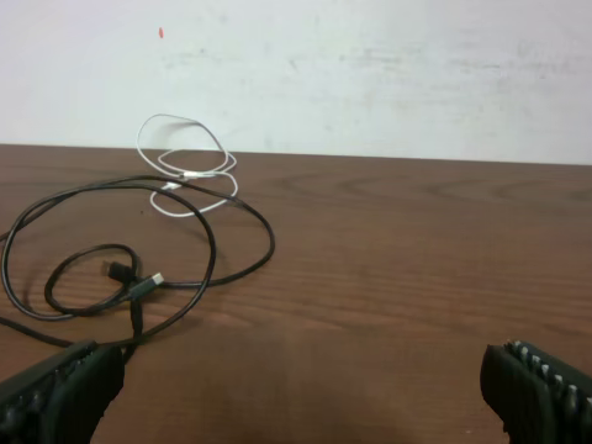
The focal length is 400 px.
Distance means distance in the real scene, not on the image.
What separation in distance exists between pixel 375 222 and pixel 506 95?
291mm

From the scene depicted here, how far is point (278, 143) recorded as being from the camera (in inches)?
23.96

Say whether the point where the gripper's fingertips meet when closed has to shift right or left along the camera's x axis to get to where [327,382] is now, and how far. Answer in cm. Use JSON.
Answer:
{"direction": "right", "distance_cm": 2.1}

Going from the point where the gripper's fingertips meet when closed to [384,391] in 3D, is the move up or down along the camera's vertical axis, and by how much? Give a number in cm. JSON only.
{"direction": "down", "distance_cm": 8.3}

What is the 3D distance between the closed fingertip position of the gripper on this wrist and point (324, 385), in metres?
0.198

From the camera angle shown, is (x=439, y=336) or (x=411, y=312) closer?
(x=439, y=336)

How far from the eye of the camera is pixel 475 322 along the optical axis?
12.88 inches

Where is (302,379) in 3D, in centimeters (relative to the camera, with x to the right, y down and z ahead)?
(0.5, 11.0, 28.0)

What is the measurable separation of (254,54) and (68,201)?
0.992 feet

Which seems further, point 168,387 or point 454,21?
point 454,21

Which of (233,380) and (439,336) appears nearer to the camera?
(233,380)

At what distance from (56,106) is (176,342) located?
0.472m

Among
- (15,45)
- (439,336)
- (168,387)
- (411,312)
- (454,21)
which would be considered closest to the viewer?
(168,387)

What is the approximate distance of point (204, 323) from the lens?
1.058 feet

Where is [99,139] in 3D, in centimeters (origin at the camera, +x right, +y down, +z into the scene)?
(-30.2, -12.6, 62.0)

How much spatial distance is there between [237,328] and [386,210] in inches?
9.59

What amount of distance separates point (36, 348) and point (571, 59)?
0.685 metres

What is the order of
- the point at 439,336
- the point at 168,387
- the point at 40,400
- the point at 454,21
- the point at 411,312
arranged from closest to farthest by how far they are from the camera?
the point at 40,400, the point at 168,387, the point at 439,336, the point at 411,312, the point at 454,21

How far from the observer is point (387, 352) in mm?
301

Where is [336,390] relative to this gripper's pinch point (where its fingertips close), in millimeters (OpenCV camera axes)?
(26, 82, 178)

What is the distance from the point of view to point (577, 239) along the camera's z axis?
43.3 centimetres

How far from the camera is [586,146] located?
0.588 meters

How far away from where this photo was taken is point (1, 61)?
1.851ft

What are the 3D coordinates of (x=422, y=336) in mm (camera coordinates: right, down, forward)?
(100, 91, 315)

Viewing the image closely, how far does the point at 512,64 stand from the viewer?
0.534 m

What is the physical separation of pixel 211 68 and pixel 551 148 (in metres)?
0.514

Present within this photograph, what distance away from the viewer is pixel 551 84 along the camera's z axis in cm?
54.5
